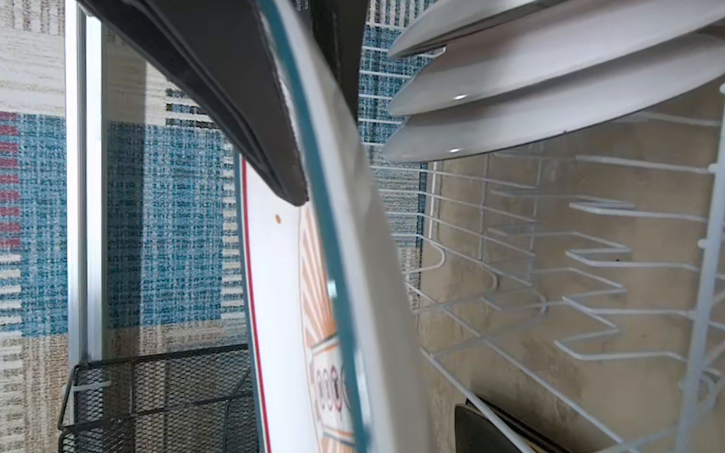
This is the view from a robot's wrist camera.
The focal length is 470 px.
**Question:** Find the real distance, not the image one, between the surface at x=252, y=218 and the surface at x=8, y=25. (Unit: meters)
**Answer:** approx. 0.464 m

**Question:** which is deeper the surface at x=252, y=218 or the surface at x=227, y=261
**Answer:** the surface at x=227, y=261

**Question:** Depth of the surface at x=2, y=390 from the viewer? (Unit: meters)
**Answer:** approx. 0.553 m

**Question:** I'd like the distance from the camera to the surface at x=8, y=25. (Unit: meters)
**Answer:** approx. 0.512 m

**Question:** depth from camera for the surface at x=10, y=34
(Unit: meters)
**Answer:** approx. 0.514 m

